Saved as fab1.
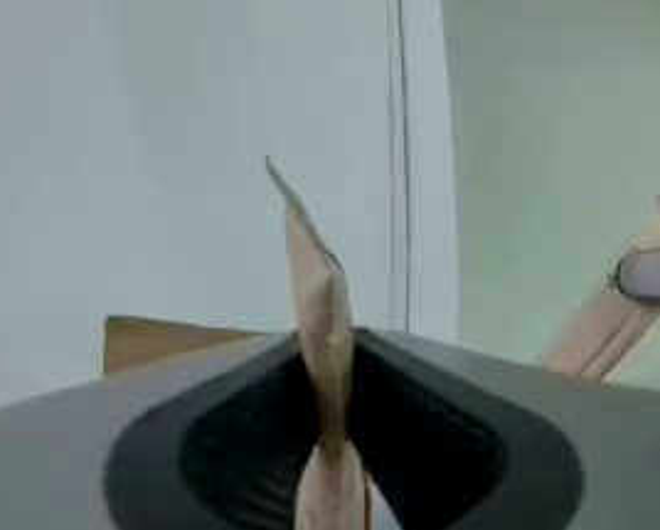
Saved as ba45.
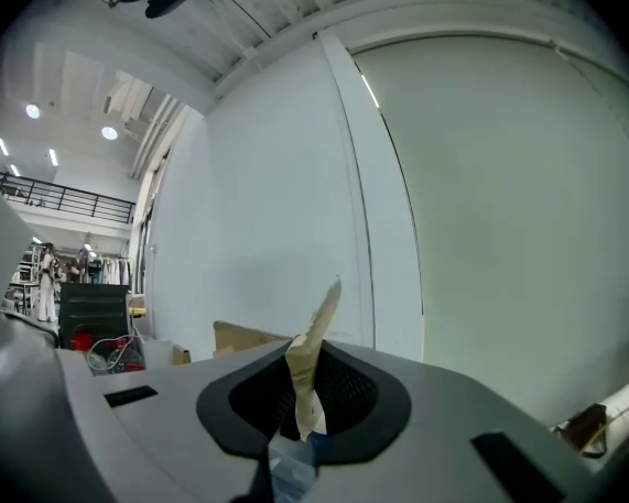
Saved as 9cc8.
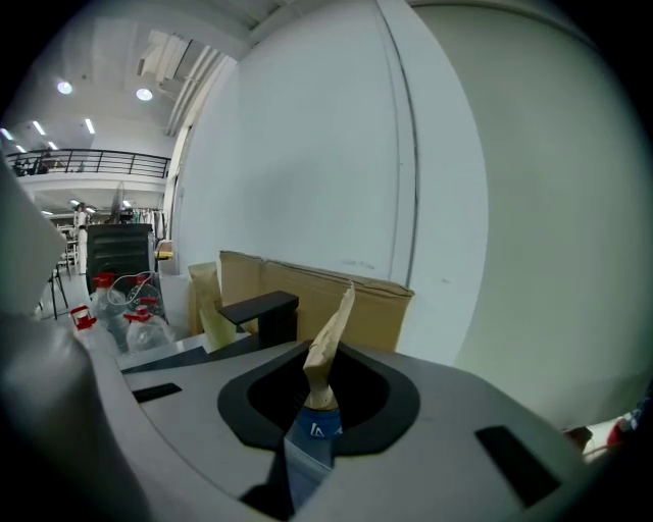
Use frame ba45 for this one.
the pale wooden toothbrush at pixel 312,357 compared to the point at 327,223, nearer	the pale wooden toothbrush at pixel 312,357
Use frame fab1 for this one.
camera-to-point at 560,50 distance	88 centimetres
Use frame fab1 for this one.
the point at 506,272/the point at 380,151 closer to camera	the point at 380,151
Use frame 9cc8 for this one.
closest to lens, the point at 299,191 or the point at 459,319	the point at 459,319
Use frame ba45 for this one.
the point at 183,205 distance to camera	90 centimetres
